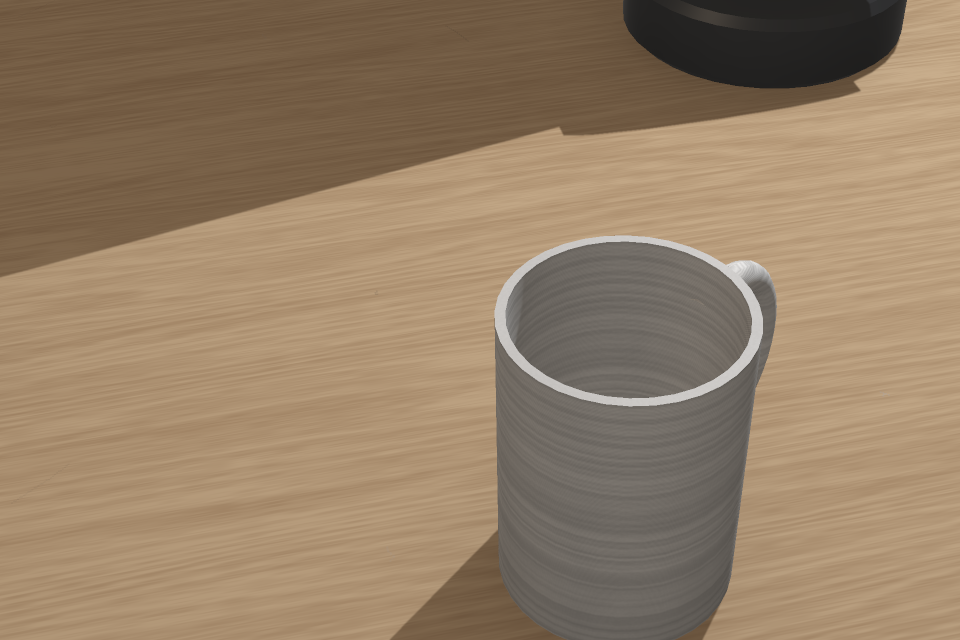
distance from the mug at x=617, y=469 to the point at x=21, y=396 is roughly 0.243 m
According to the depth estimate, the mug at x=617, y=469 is 0.399 m from the camera.
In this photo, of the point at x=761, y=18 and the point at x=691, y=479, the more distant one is the point at x=761, y=18.
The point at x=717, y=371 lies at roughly 0.447 m from the camera.
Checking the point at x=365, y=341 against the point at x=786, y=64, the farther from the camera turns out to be the point at x=786, y=64.
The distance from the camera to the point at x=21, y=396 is 0.537 m.
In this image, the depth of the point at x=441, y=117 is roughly 0.675 m.
